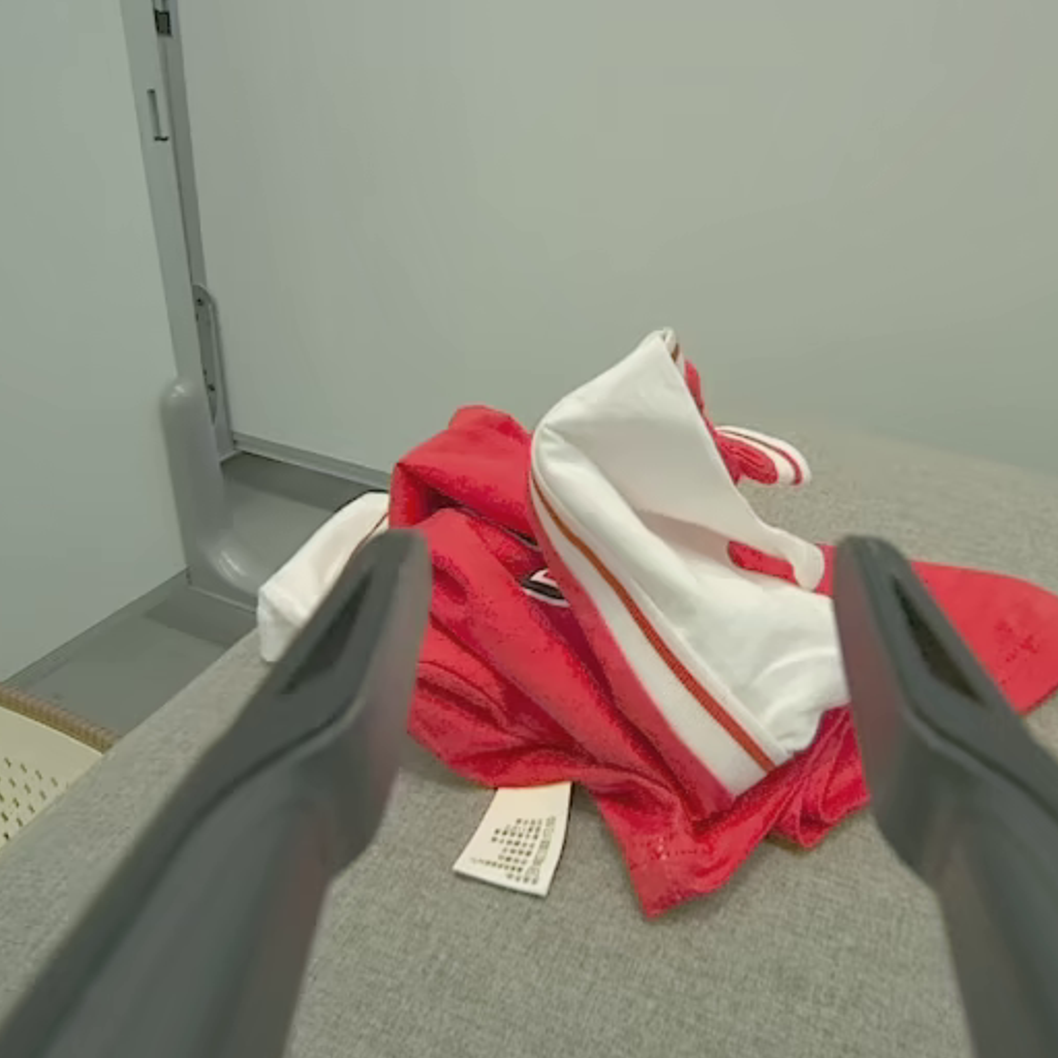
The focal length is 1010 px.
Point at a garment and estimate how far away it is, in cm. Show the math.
Pixel: (629, 645)
Edges: (581, 389), (661, 910)
Apparent size = sqrt((661 - 581)^2 + (910 - 389)^2) = 527 px
Physical size ≈ 13.4 cm
Distance = focal length * physical size / apparent size = 1010 * 13.4 / 527 = 25.7 cm
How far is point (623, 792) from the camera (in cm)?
28.0
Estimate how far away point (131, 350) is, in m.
0.755
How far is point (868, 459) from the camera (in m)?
0.500
